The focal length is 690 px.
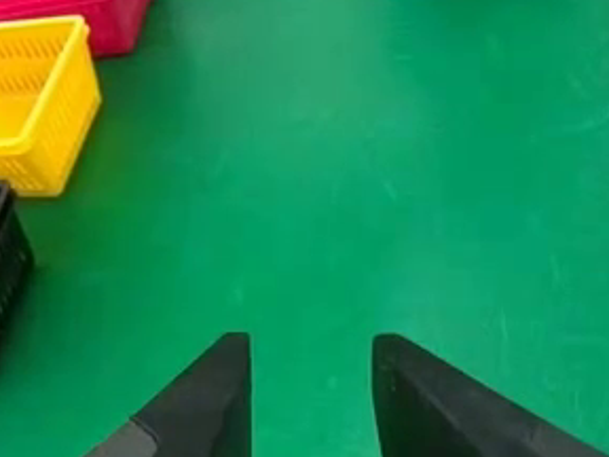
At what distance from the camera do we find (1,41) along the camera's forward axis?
0.451 meters

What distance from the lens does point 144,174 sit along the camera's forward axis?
43.0 cm

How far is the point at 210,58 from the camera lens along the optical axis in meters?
0.488

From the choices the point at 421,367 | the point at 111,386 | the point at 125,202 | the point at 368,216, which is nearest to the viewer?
the point at 421,367

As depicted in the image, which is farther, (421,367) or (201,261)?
(201,261)

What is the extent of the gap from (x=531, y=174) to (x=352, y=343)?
134 millimetres

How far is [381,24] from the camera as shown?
1.550 feet

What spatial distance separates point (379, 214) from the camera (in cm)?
37.5

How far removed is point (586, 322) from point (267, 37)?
0.959ft

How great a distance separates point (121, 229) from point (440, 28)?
0.796 ft

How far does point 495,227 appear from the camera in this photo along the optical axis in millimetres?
355

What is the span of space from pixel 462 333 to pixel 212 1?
1.110 ft

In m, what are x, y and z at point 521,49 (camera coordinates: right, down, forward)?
(0.130, -0.108, 0.430)

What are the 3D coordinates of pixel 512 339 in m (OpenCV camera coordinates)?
(0.093, 0.050, 0.316)

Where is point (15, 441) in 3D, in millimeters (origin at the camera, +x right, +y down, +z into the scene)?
(-146, 107, 330)

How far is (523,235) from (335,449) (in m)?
0.142

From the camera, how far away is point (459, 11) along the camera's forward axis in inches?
18.28

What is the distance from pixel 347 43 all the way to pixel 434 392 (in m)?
0.410

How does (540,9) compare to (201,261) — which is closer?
(201,261)

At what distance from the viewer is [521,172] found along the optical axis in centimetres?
37.4

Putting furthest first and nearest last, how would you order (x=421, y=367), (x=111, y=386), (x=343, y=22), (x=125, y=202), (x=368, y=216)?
1. (x=343, y=22)
2. (x=125, y=202)
3. (x=368, y=216)
4. (x=111, y=386)
5. (x=421, y=367)

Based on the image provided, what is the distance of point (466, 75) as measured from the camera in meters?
0.427

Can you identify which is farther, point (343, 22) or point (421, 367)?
point (343, 22)
